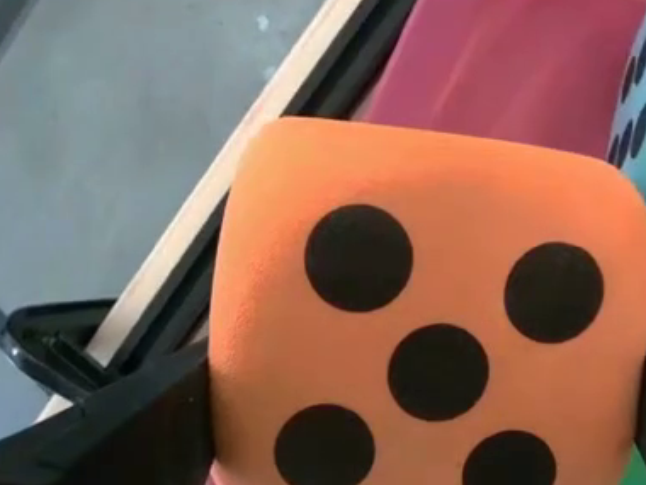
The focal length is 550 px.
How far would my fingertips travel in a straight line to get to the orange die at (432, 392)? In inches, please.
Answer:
I'd put it at 0.7 in.
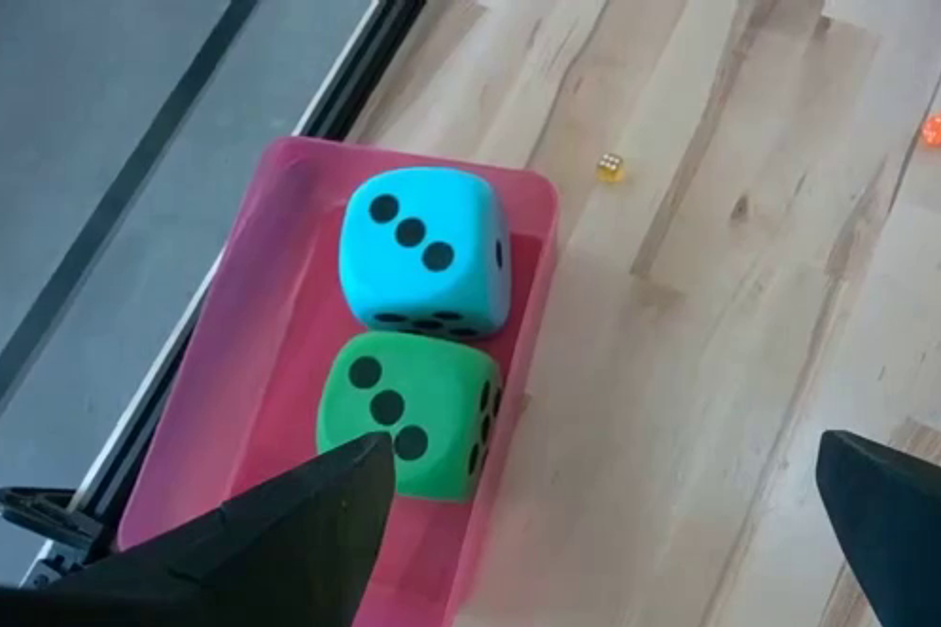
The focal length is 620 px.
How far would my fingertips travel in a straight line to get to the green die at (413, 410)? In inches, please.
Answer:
I'd put it at 8.1 in.
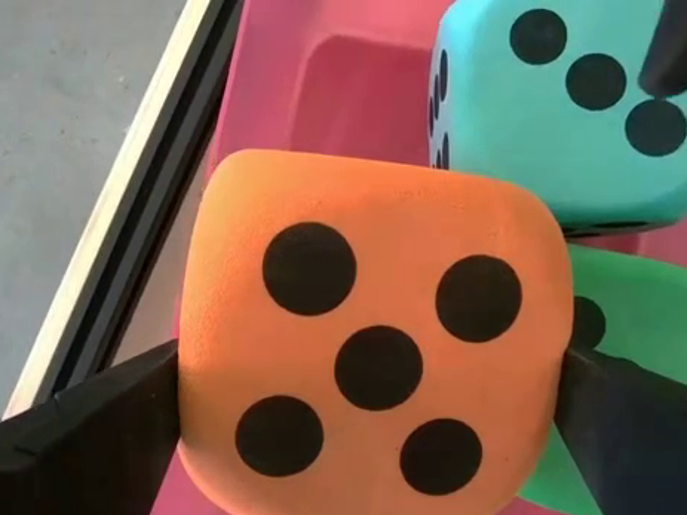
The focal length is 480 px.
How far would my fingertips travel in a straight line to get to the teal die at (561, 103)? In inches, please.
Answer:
I'd put it at 3.0 in.
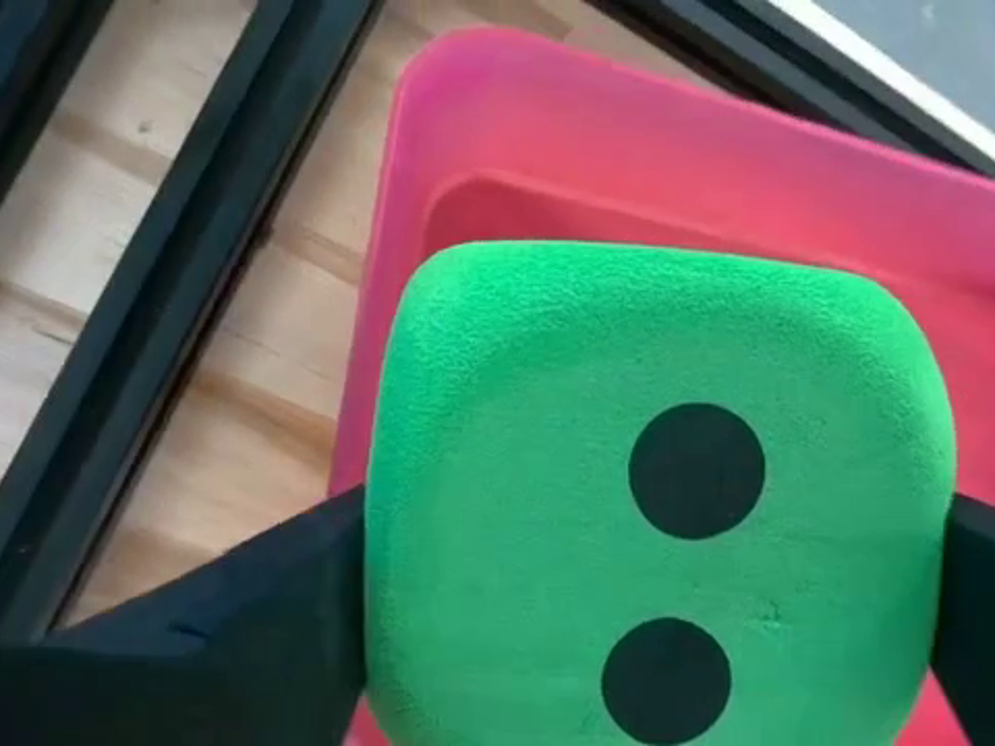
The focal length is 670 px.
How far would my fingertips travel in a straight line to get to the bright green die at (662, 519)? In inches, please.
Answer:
I'd put it at 1.1 in.
